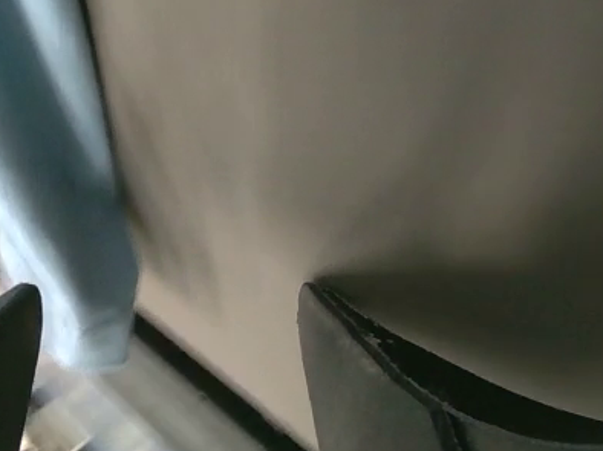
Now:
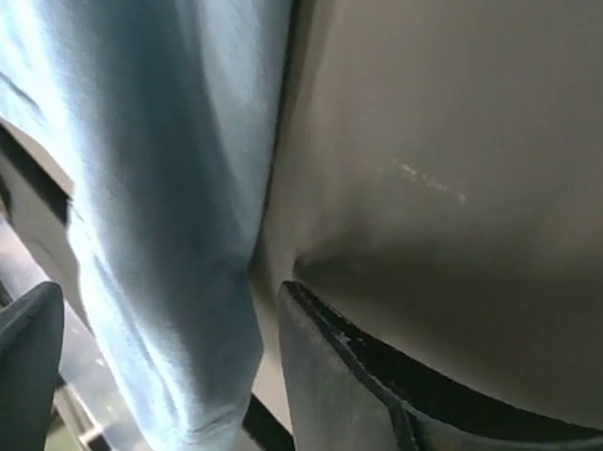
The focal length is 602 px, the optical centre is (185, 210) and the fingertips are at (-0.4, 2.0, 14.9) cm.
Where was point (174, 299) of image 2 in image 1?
[58, 232]
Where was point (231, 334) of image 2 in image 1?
[108, 249]
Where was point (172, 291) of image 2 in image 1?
[55, 226]
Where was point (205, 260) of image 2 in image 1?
[77, 195]
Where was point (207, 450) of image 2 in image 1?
[102, 352]
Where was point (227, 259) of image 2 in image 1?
[92, 190]
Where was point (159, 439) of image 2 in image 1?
[69, 350]
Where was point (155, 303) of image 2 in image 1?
[45, 241]
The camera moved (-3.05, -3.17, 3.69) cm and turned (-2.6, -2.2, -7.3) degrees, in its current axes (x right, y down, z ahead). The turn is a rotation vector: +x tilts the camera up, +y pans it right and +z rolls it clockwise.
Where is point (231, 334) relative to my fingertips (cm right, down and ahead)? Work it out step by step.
Same point in image 1: (108, 249)
Lens distortion: small
Corrected for the turn = (108, 249) rotated by (2.6, 2.2, 7.3) degrees = (129, 213)
Disparity in y = 213 - 334 = -121 px
Pixels from centre = 213 - 210 = 3 px
Depth = (focal length × move down - pixels from centre × move ahead) / disparity = (602 × (-3.17) - 3 × 3.69) / (-121) = (-1908.34 - 11.07) / (-121) = -1919.41 / (-121) = 15.9 cm
Right of the camera = (x - centre x) × depth / focal length = (231 - 185) × 15.9 / 602 = 1.2 cm
Down from the camera = (y - centre y) × depth / focal length = (334 - 210) × 15.9 / 602 = 3.3 cm
Offset = (right, down, depth) - fingertips = (1.2, 3.3, 15.9) - (-0.4, 2.0, 14.9) = (1.6, 1.3, 1.0) cm
Between the fingers? maybe
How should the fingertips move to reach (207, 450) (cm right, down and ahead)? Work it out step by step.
Same point in image 1: (102, 352)
Lens distortion: small
Corrected for the turn = (102, 352) rotated by (2.6, 2.2, 7.3) degrees = (111, 313)
Disparity in y = 313 - 450 = -137 px
Pixels from centre = 313 - 210 = 103 px
Depth = (focal length × move down - pixels from centre × move ahead) / disparity = (602 × (-3.17) - 103 × 3.69) / (-137) = (-1908.34 - 380.07) / (-137) = -2288.41 / (-137) = 16.7 cm
Right of the camera = (x - centre x) × depth / focal length = (207 - 185) × 16.7 / 602 = 0.6 cm
Down from the camera = (y - centre y) × depth / focal length = (450 - 210) × 16.7 / 602 = 6.7 cm
Offset = (right, down, depth) - fingertips = (0.6, 6.7, 16.7) - (-0.4, 2.0, 14.9) = (1.0, 4.7, 1.8) cm
Between the fingers? no
